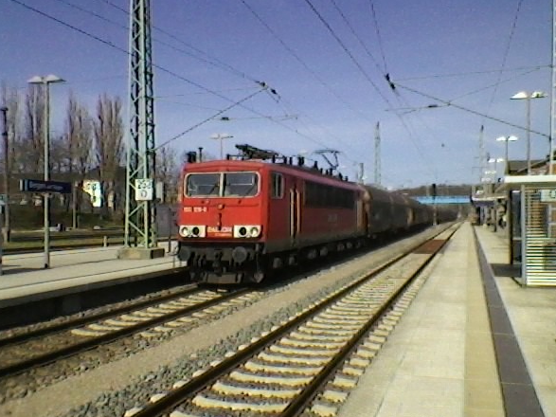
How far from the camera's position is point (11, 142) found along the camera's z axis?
54.8 m

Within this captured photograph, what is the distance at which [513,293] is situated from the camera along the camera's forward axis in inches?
499

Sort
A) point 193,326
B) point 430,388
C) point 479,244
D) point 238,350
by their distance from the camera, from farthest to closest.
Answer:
point 479,244
point 193,326
point 238,350
point 430,388

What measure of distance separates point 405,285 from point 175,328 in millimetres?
6816

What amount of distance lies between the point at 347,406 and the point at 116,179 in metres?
58.3

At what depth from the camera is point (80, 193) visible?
6561cm

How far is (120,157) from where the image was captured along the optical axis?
60628 mm

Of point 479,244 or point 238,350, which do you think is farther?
point 479,244

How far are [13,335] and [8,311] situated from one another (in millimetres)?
1209

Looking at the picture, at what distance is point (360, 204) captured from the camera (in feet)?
84.6

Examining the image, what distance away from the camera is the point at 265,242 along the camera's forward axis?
13.7 meters

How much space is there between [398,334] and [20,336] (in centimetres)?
602

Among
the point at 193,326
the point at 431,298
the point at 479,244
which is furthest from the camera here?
the point at 479,244

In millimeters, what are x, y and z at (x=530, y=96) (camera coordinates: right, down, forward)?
(13110, -5817, 29293)

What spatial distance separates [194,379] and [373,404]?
2027mm

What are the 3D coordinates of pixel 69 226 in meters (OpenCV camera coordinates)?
(-21.98, 1.85, 59.98)

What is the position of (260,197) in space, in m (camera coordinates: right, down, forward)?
(-0.41, -0.26, 13.78)

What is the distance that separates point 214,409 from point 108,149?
5701 cm

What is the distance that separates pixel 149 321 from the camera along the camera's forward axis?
10.0m

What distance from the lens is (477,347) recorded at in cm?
782

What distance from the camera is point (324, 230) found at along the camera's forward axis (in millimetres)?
19114

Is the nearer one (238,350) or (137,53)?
(238,350)

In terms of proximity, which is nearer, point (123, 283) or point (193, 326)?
point (193, 326)
